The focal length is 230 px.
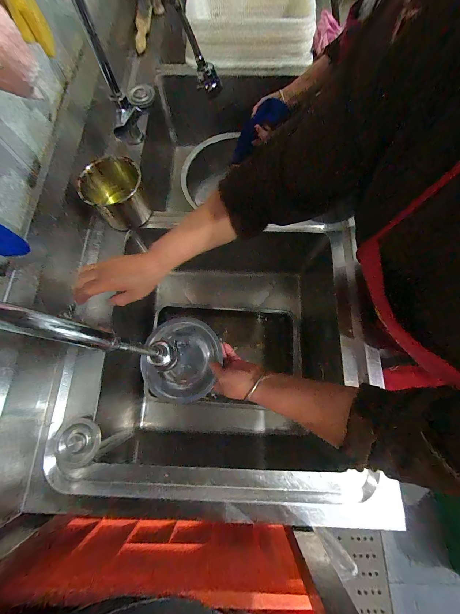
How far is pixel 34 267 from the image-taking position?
455 mm

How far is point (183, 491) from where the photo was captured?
0.419m

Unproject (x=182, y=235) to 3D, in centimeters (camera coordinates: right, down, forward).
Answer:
(-7.9, -11.9, 38.5)

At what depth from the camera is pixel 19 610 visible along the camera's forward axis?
1.079ft

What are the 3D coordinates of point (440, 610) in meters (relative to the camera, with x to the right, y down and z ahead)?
(0.240, 0.345, 0.264)

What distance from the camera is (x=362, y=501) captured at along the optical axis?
406 mm

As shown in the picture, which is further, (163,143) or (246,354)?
(163,143)

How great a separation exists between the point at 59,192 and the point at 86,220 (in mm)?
73

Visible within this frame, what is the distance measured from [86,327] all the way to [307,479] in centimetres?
45.6

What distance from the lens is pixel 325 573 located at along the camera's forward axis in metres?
0.320

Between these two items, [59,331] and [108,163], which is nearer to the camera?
[59,331]

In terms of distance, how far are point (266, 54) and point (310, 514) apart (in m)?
1.183

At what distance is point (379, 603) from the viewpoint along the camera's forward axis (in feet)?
0.916

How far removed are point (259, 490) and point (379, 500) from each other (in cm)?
20.7

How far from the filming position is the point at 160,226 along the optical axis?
1.892 feet

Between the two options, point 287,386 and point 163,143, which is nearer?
point 287,386

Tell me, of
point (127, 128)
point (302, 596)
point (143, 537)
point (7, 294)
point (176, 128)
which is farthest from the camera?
point (176, 128)

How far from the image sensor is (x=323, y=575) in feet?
1.044

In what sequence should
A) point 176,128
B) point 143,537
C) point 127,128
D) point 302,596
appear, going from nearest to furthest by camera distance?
point 302,596, point 143,537, point 127,128, point 176,128

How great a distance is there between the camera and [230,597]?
33.1 cm

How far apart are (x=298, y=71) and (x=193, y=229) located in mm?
787

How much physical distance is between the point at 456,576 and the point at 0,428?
0.692m

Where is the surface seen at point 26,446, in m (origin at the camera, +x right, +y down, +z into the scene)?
(-0.358, 0.245, 0.408)
